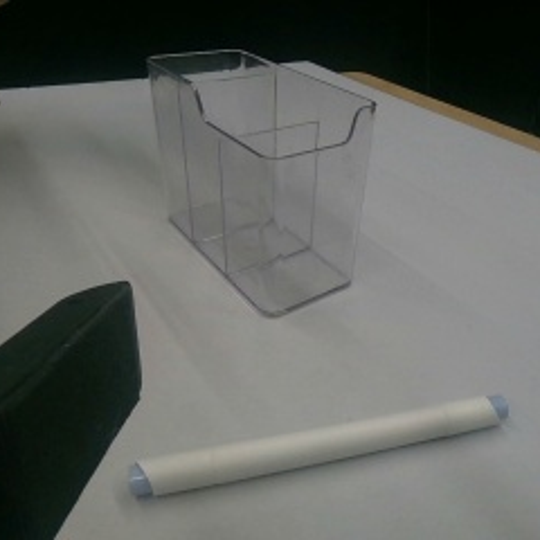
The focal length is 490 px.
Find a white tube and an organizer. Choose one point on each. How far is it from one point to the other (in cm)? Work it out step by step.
White tube: at (226, 464), depth ~ 17.3 cm
Organizer: at (266, 131), depth ~ 28.7 cm
Gap in the image plane ~ 15.0 cm
Depth gap = 28.7 - 17.3 = 11.4 cm
Total distance = sqrt(gap in the image plane**2 + depth gap**2) = sqrt(15.0**2 + 11.4**2) = 18.8 cm
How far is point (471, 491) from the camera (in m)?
0.179
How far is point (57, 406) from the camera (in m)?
0.064
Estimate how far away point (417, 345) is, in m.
0.241
